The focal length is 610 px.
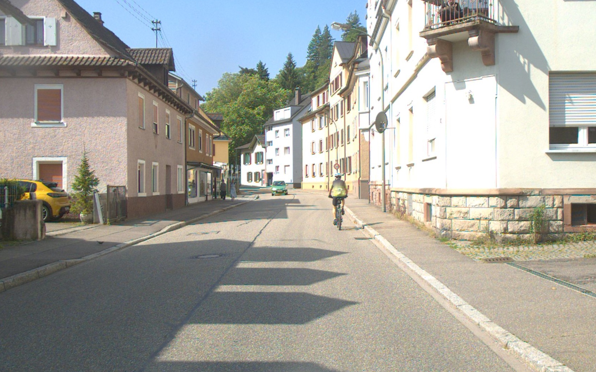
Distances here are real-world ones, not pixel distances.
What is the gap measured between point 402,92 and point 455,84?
8017mm

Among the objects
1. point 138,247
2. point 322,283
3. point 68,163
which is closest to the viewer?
point 322,283

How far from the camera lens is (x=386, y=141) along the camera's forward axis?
2835cm

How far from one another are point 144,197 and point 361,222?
981 centimetres

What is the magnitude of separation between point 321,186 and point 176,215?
49595mm

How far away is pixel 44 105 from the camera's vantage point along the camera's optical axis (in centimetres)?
2356

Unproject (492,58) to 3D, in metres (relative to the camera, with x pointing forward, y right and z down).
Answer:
(13.73, 4.45, -2.80)

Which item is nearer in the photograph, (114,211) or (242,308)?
(242,308)

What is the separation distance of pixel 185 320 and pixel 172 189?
25754 millimetres

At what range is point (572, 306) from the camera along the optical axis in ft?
22.7

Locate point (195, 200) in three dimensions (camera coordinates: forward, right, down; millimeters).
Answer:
(39294, -6581, 866)

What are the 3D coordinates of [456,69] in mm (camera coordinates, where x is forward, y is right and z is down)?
(14573, 3840, -2701)

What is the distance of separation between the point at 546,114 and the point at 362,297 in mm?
7609

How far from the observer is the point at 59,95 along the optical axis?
23596 mm

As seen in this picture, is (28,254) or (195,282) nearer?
(195,282)

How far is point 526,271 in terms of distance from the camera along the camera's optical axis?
9596 mm

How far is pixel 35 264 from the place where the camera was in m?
11.7

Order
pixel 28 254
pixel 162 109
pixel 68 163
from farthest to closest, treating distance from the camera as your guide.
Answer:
1. pixel 162 109
2. pixel 68 163
3. pixel 28 254

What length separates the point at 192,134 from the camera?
3835 centimetres

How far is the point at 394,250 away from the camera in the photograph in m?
13.5

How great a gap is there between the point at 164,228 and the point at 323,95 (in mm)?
57421

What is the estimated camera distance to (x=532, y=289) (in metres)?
8.15

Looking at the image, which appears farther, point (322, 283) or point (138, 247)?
point (138, 247)
